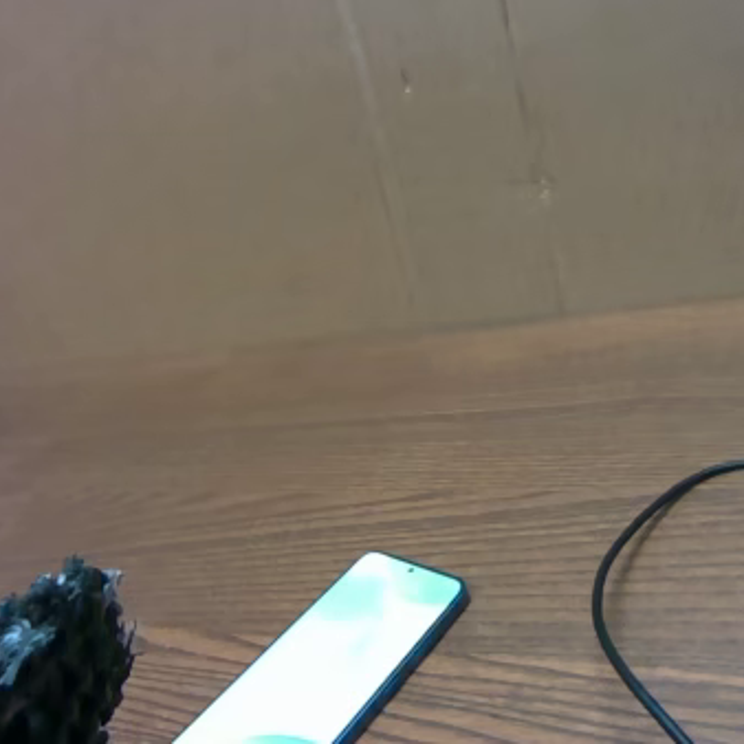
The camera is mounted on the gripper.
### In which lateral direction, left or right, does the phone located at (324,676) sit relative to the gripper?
left

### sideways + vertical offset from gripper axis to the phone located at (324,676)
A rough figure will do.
7 centimetres to the left, 21 centimetres down

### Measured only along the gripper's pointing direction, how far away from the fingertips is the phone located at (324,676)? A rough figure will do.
16 centimetres

